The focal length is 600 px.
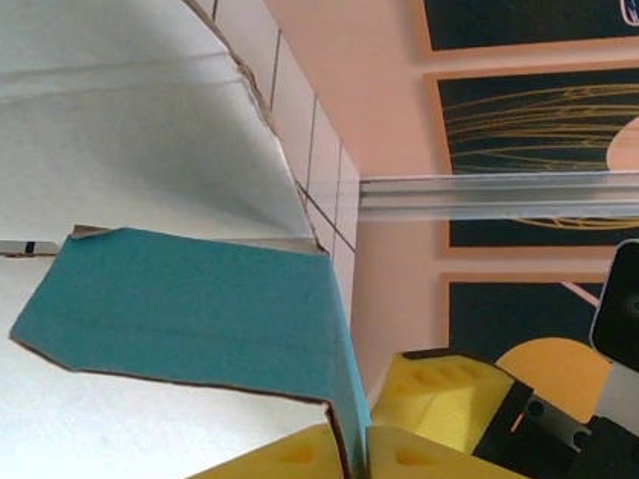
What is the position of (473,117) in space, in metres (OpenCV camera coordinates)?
(0.148, -0.117, 0.570)

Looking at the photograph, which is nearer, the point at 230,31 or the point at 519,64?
the point at 230,31

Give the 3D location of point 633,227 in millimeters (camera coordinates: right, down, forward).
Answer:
(362, -14, 676)

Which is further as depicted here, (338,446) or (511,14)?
(511,14)

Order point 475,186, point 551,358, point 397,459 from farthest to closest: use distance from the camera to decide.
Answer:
point 475,186 → point 551,358 → point 397,459

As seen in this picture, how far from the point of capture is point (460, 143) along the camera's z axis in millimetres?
627

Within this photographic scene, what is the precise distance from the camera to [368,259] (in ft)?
2.441

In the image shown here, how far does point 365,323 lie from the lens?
28.31 inches

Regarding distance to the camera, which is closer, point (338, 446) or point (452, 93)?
point (338, 446)

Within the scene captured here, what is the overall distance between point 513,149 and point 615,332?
46.4 centimetres

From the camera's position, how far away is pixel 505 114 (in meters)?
0.559

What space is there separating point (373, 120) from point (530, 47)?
177 millimetres

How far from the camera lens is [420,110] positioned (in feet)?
1.853

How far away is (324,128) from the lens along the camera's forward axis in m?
0.577

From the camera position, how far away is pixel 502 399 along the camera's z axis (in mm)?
204

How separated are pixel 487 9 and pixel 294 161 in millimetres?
186

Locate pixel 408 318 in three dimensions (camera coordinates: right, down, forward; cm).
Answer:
(10.6, 9.3, 71.1)

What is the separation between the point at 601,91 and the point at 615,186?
19.9 centimetres

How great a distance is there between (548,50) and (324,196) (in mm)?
235

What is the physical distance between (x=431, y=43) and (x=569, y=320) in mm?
376

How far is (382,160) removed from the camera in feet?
2.235

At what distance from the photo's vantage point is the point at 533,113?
1.810ft

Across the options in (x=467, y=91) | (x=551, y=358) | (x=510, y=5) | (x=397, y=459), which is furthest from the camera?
(x=551, y=358)
